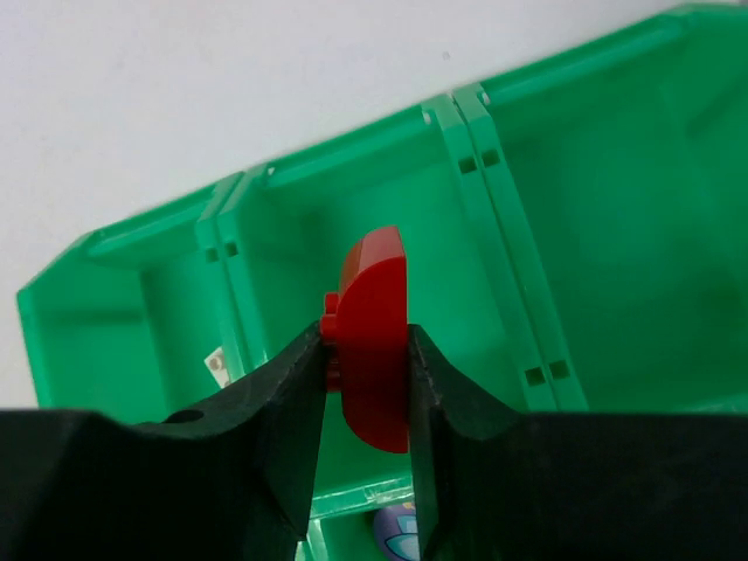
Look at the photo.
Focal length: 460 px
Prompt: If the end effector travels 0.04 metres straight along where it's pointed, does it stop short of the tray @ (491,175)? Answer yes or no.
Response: yes

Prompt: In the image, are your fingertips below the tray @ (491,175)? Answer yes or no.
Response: yes

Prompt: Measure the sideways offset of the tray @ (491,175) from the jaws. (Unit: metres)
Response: 0.048 metres to the right

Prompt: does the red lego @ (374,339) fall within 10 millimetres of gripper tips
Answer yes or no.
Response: no

